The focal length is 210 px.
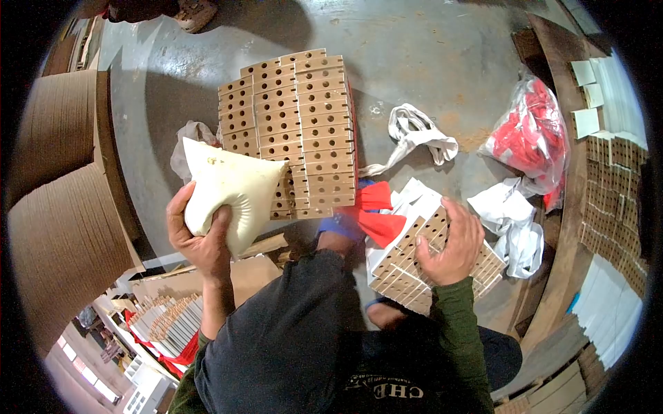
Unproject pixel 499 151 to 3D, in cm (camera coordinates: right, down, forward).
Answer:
(36.3, -13.1, 34.1)

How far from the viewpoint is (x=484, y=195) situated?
41.8 centimetres

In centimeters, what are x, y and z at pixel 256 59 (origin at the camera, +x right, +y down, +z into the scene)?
(-17.9, -35.9, 38.2)

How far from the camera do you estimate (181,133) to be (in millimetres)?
397

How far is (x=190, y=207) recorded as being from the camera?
17.9cm

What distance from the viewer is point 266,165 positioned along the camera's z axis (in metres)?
0.226

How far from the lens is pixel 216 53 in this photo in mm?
378

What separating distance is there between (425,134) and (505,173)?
25.6cm

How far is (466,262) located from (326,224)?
29.4 cm

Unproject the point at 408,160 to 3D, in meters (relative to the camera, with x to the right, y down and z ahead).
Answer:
(0.162, -0.110, 0.428)

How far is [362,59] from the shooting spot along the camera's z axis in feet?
1.187

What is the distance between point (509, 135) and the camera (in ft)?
0.990

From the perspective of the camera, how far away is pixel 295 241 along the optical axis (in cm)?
49.6

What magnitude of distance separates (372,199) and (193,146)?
256 mm

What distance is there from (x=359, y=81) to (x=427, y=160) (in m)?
0.225

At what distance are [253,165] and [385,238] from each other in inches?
8.63

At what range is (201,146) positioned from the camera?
0.550ft
